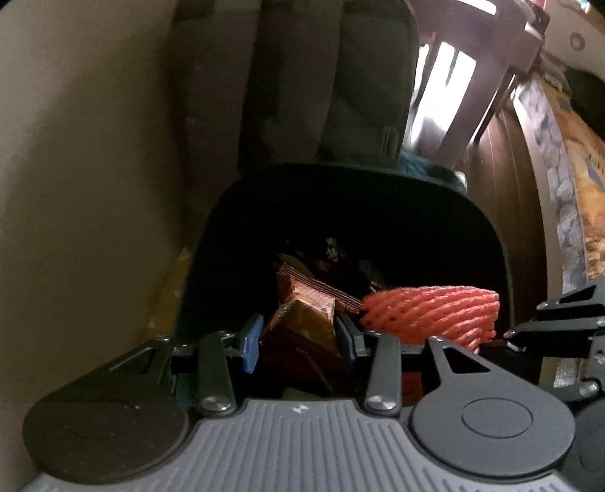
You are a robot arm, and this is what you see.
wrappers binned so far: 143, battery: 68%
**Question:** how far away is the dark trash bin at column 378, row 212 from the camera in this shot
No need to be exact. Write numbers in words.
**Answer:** Two hundred thirty-three millimetres.

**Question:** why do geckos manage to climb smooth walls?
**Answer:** their toe pads are covered in tiny hairs that cling to surfaces.

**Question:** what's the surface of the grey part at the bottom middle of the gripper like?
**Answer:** ridged, with parallel grooves

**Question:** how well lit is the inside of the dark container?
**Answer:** it's pretty dark in there, so the stuff deep inside is hard to make out.

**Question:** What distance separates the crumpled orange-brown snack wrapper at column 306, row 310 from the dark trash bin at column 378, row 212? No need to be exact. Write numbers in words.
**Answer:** One hundred thirty-two millimetres.

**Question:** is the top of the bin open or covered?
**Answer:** open

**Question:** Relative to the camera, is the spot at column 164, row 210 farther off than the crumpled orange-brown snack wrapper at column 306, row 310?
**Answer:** Yes.

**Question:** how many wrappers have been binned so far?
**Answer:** 143 wrappers

